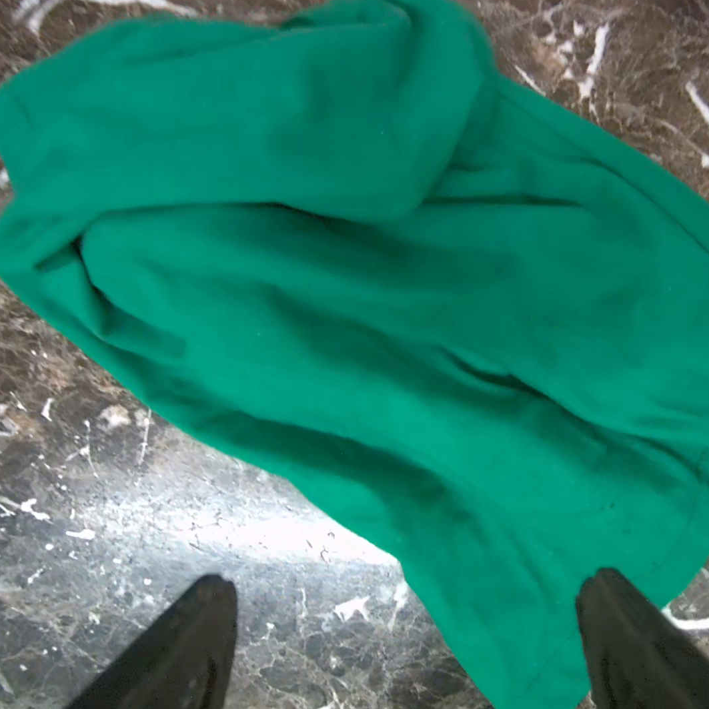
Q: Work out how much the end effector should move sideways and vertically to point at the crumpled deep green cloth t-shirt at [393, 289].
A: 1 cm to the left / 1 cm up
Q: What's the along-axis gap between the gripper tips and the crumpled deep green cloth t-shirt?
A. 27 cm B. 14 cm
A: B. 14 cm
